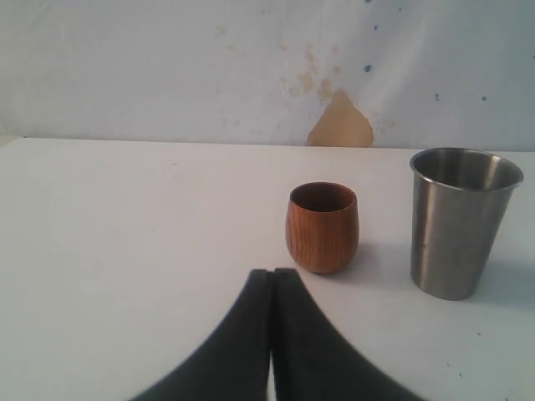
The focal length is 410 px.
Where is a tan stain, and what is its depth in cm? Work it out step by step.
Pixel: (343, 125)
Endpoints: (340, 89), (340, 145)
Apparent span = 145 - 89 = 56 px
Physical span ~ 9.9 cm
Depth = focal length * physical span / apparent span = 410 * 9.9 / 56 = 72.5 cm
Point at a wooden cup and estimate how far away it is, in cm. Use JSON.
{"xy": [322, 219], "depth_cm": 37.6}
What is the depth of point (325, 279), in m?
0.408
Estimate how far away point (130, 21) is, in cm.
67.8
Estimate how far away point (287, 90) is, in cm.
69.7
